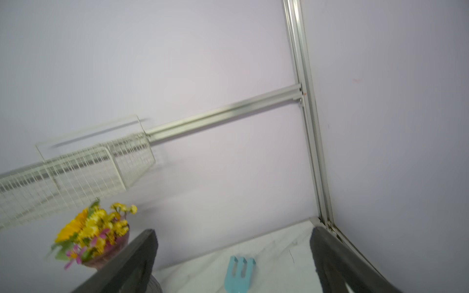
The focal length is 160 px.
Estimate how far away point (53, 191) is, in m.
0.418
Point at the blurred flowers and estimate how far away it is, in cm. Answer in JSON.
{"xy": [94, 233], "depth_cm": 31.7}
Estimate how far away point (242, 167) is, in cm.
50.2
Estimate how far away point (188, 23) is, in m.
0.407
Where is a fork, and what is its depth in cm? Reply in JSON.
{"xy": [239, 275], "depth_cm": 39.9}
